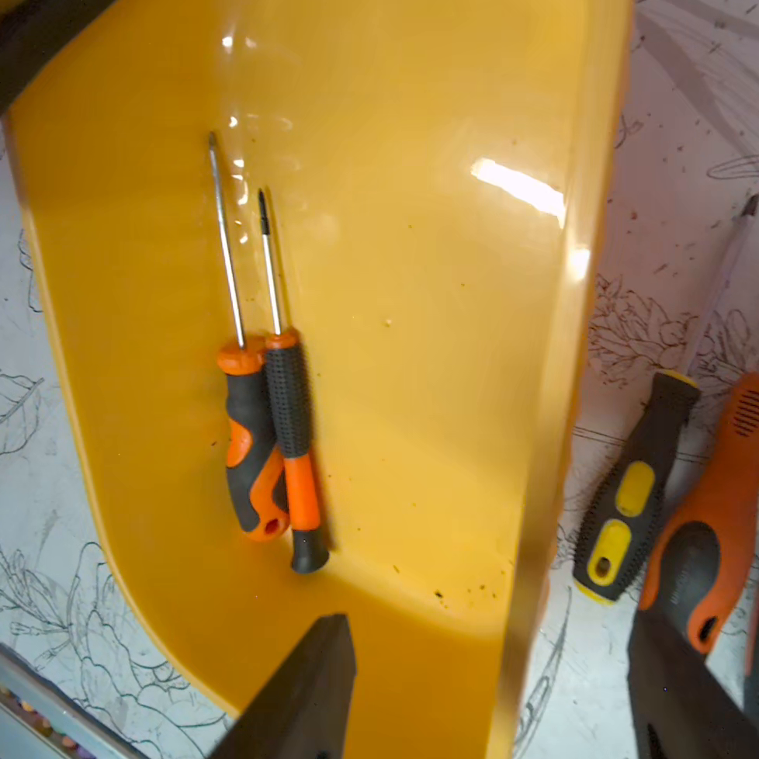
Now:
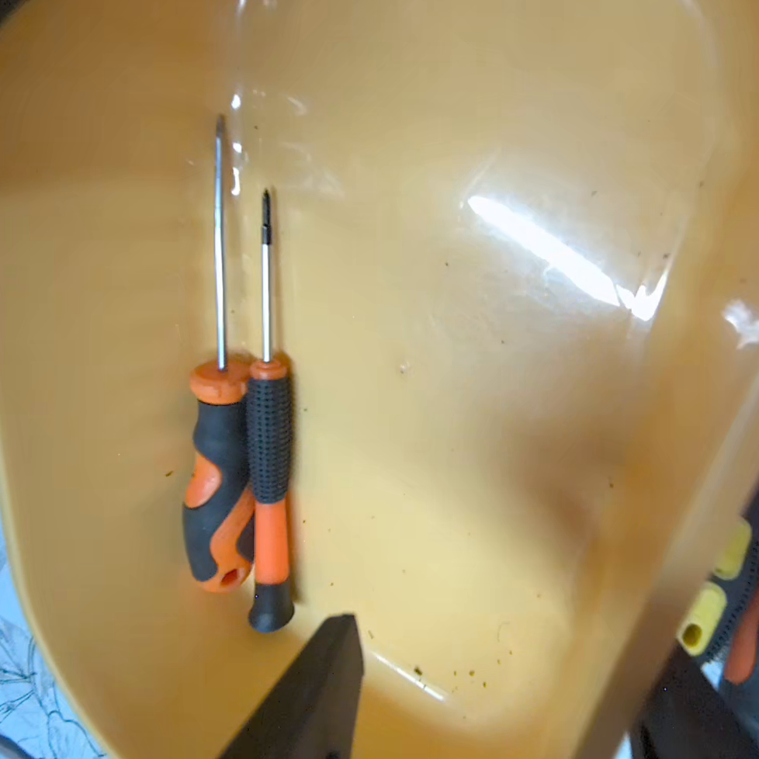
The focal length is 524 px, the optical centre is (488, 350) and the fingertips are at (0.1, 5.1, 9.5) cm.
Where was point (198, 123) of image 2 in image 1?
[202, 141]
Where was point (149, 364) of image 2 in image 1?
[185, 348]
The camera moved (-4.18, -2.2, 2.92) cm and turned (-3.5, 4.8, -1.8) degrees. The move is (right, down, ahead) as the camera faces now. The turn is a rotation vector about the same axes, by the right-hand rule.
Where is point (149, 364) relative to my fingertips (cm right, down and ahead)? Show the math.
Same point in image 1: (185, 348)
Lens distortion: small
Corrected for the turn = (185, 348) rotated by (3.5, -4.8, 1.8) degrees = (123, 304)
Shift in y = 304 - 364 = -60 px
Pixels from centre = 304 - 350 = -46 px
Depth = (focal length · move down - pixels from centre · move ahead) / shift = (524 · (-2.2) - (-46) · 2.92) / (-60) = (-1152.8 - (-134.32)) / (-60) = -1018.48 / (-60) = 17.0 cm
Right of the camera = (x - centre x) · depth / focal length = (149 - 488) · 17.0 / 524 = -11.0 cm
Down from the camera = (y - centre y) · depth / focal length = (364 - 350) · 17.0 / 524 = 0.5 cm
Offset = (right, down, depth) - fingertips = (-11.0, 0.5, 17.0) - (0.1, 5.1, 9.5) = (-11.1, -4.6, 7.5) cm
Would the fingertips close on that exact spot? no
